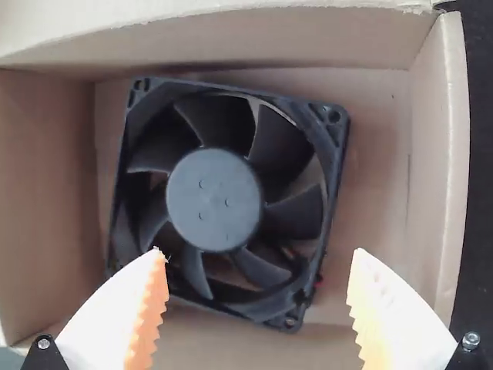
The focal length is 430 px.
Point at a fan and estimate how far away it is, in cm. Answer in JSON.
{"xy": [214, 157], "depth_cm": 17.0}
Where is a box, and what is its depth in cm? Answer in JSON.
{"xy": [386, 59], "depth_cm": 15.7}
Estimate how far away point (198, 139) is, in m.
0.186
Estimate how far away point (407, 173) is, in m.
0.181
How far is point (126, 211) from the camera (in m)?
0.196
